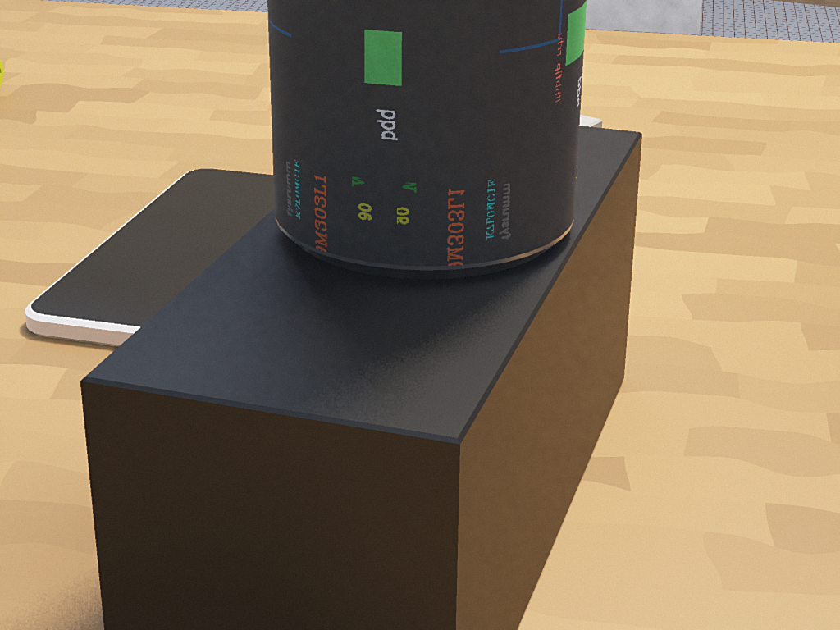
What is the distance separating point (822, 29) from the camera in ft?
10.75

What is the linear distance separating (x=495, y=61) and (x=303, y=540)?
109mm

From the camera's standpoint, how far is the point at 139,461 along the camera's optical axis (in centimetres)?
30.7

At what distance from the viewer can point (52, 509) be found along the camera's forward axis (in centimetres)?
41.1

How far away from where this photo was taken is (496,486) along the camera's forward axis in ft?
1.04

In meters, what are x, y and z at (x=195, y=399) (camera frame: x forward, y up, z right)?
(0.297, -0.017, -0.044)

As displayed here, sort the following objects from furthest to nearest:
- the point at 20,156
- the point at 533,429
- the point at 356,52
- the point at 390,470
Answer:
the point at 20,156, the point at 533,429, the point at 356,52, the point at 390,470

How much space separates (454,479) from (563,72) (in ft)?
0.34

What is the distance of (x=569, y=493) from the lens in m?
0.41

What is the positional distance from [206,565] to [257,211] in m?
0.29

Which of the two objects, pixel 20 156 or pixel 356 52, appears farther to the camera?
pixel 20 156

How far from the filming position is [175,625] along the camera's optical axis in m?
0.32

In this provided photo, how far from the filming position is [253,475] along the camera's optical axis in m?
0.30

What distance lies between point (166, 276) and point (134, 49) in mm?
331

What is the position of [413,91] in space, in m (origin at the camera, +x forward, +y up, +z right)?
(0.325, 0.048, -0.001)

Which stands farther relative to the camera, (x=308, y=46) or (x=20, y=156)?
(x=20, y=156)

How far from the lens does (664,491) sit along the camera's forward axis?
1.386 feet

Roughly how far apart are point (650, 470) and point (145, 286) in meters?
0.19

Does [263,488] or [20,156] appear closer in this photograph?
[263,488]

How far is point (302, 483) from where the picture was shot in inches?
11.69

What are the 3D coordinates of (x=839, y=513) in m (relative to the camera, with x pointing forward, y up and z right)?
(0.413, -0.054, 0.114)

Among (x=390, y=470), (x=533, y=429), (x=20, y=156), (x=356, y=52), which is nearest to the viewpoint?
(x=390, y=470)
